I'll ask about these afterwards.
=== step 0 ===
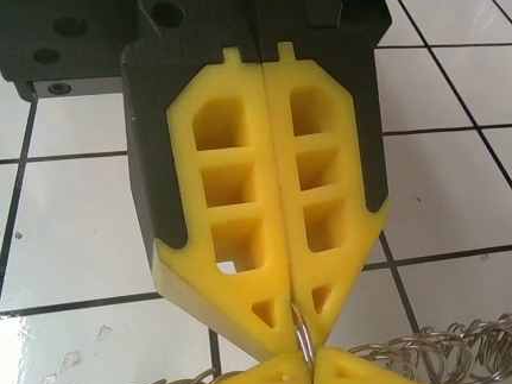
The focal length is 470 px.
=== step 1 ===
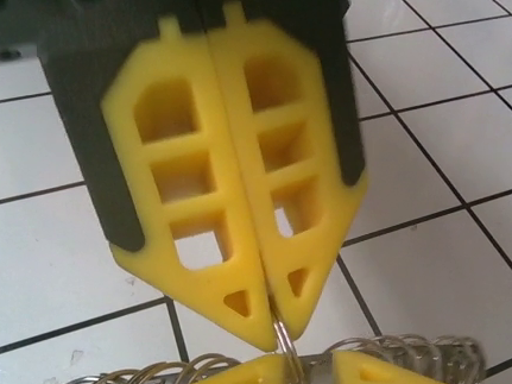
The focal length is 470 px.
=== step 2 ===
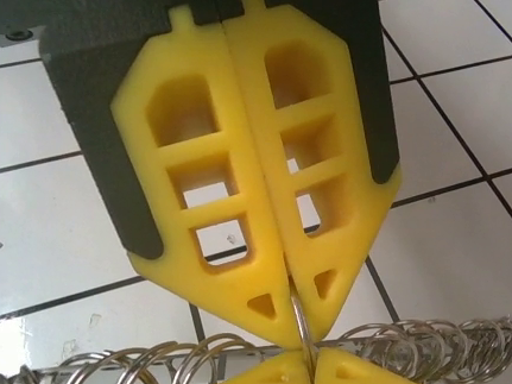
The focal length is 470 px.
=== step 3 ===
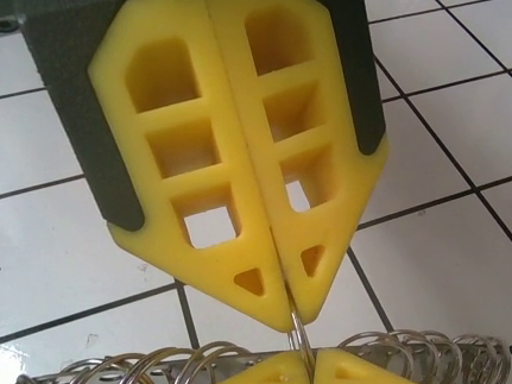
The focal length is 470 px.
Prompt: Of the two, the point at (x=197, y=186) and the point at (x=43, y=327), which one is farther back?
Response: point at (x=43, y=327)

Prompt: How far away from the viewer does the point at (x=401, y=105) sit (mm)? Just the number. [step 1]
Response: 372

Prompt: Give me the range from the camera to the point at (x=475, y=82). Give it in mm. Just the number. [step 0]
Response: 361

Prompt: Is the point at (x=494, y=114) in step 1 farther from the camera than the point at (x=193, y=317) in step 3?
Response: yes

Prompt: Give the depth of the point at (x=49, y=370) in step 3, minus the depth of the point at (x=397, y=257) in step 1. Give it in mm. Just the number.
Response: -37

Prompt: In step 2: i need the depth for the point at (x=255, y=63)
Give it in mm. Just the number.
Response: 78

